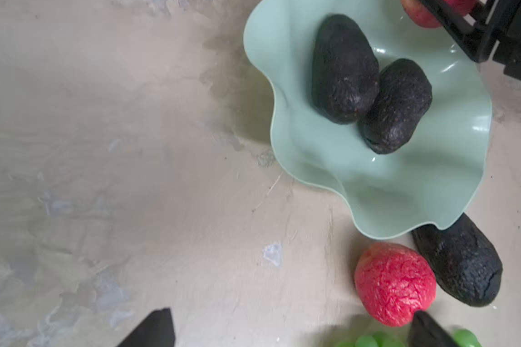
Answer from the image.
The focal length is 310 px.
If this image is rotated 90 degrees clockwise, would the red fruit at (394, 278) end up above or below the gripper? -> below
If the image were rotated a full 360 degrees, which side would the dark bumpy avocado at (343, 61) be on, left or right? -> right
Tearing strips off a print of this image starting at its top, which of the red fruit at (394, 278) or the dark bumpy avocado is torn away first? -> the dark bumpy avocado
